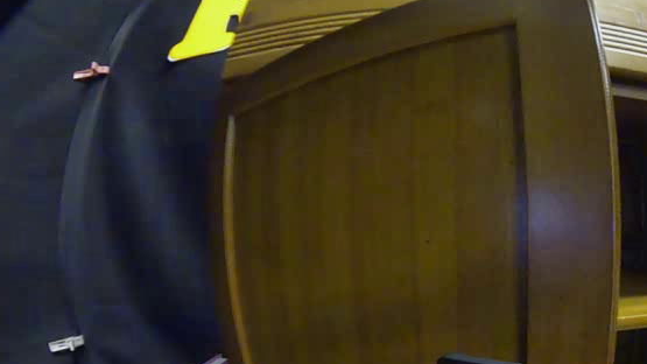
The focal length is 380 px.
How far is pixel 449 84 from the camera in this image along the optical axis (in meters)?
0.159

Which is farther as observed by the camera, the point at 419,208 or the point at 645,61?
the point at 645,61

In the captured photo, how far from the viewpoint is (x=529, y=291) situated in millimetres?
119

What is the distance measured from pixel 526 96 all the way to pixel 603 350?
0.389 feet

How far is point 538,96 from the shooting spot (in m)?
0.126

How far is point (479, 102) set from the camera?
5.79 inches

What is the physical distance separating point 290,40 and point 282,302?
0.754 feet

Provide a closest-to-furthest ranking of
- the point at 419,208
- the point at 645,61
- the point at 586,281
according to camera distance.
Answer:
the point at 586,281 → the point at 419,208 → the point at 645,61

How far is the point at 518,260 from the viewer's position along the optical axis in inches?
4.98

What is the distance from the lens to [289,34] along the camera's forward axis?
0.985 feet

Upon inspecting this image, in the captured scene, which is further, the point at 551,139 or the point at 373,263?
the point at 373,263

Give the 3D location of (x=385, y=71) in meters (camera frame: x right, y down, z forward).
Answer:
(0.027, -0.065, 0.186)

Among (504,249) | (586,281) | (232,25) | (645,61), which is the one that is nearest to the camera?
(586,281)

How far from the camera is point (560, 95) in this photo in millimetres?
119

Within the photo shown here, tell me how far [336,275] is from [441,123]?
10.5 cm

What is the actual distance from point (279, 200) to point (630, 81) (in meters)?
0.291

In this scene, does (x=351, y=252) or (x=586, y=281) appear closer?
(x=586, y=281)

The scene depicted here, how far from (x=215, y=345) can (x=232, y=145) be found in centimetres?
62.9

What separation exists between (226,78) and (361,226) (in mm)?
206

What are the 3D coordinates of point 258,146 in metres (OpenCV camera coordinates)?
(-0.048, -0.030, 0.268)

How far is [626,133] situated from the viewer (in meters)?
0.412

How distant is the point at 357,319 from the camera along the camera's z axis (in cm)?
18.6

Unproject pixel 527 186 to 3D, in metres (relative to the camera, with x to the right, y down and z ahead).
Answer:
(0.076, 0.000, 0.126)
